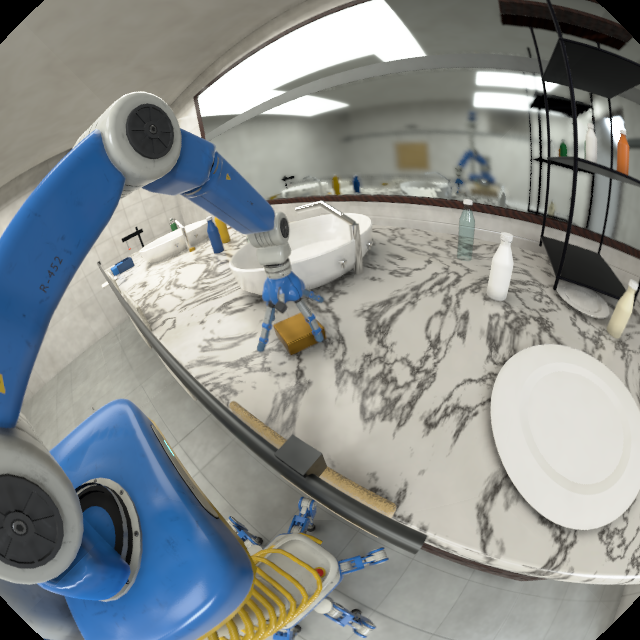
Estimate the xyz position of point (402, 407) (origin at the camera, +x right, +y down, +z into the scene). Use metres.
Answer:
(0.151, 0.160, 0.430)

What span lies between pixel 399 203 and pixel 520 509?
1612 millimetres

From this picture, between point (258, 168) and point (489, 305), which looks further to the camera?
point (258, 168)

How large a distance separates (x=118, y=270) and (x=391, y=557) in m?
2.70

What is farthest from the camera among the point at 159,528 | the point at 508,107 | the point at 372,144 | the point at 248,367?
the point at 372,144

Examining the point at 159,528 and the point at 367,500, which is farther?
the point at 367,500

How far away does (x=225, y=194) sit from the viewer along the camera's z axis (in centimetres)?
30.3

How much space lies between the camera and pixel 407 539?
0.492ft

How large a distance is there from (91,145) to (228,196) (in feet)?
0.71

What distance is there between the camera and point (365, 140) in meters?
1.31

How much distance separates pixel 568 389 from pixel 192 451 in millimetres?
1796

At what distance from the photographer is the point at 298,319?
0.65 m

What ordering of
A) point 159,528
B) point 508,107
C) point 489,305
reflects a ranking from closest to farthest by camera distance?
point 159,528, point 489,305, point 508,107

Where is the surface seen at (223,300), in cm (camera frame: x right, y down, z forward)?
(-35.5, -7.2, 89.0)

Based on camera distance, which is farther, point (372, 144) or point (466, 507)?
point (372, 144)

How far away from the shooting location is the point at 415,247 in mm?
1030

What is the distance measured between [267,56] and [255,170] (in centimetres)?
107.6

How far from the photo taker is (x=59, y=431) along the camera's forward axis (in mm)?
1403

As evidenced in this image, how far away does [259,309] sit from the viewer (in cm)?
79.3

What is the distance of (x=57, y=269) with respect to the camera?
0.10m

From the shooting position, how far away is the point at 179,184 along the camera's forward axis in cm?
23.4

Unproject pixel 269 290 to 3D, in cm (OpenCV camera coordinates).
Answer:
(-11.1, -6.5, 54.9)

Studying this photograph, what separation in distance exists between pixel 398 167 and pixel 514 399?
142.6 cm
